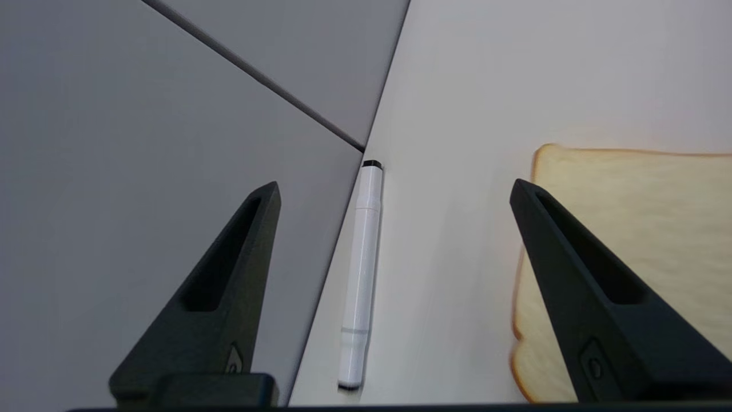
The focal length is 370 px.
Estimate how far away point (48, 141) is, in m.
0.147
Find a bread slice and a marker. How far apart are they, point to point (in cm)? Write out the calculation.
Bread slice: at (649, 198), depth ≈ 16.6 cm
Marker: at (357, 315), depth ≈ 25.5 cm
Difference in the image plane ≈ 15.7 cm
Depth difference = 25.5 - 16.6 = 8.9 cm
Straight-line distance = √(difference in the image plane² + depth difference²) = √(15.7² + 8.9²) = 18.0 cm
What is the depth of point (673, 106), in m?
0.188
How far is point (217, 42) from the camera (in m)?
0.191
